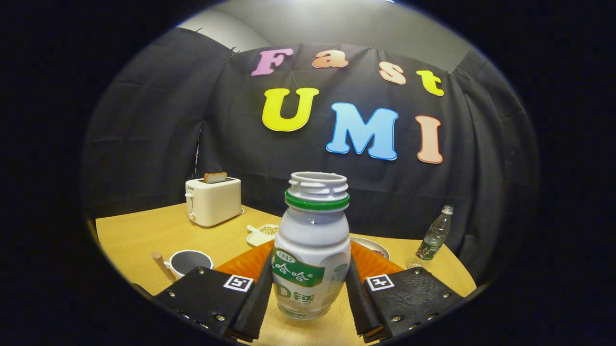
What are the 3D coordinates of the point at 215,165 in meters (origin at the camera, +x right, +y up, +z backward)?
(-0.617, 0.101, -0.881)

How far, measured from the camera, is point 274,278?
0.098 metres

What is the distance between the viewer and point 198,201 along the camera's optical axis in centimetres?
41.4

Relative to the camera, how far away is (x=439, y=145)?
1.973ft

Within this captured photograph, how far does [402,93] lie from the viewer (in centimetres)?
62.2

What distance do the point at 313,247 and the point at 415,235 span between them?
0.846 m

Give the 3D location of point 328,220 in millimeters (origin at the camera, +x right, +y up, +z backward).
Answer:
(10, -28, -88)

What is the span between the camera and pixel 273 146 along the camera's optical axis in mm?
787

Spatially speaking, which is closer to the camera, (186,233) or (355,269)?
(355,269)

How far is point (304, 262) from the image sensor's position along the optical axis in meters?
0.083

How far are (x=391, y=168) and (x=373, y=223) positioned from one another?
1.020ft

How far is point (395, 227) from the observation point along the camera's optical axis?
0.677 m

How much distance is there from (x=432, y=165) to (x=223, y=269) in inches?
34.34

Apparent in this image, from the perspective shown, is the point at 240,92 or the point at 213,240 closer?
the point at 213,240

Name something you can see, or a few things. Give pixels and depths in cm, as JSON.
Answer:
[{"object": "bottle", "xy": [312, 250], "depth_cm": 8.4}]

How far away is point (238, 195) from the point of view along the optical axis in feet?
1.918

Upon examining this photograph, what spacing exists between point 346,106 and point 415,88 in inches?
18.23

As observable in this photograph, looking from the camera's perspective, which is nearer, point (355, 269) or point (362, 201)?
point (355, 269)
